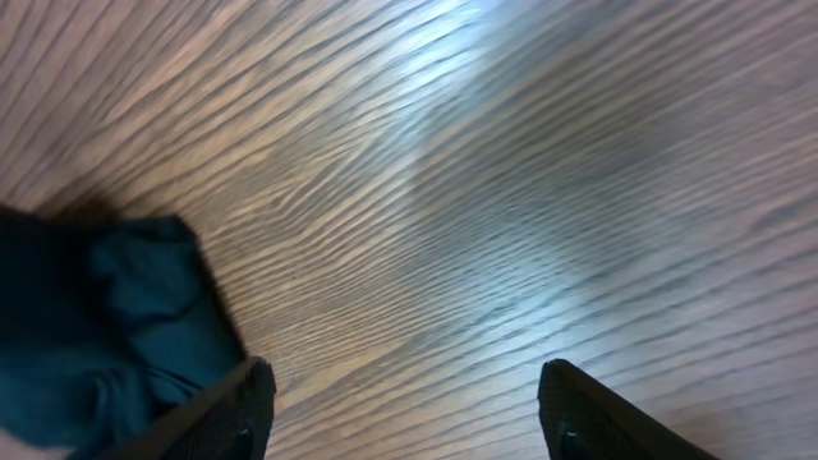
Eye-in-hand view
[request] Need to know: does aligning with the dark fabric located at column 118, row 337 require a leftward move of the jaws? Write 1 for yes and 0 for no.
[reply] 1
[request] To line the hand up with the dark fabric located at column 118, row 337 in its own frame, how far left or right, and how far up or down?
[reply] The gripper should go 15.0 cm left and 7.0 cm down.
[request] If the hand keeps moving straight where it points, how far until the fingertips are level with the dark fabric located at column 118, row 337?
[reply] Around 9.8 cm forward.
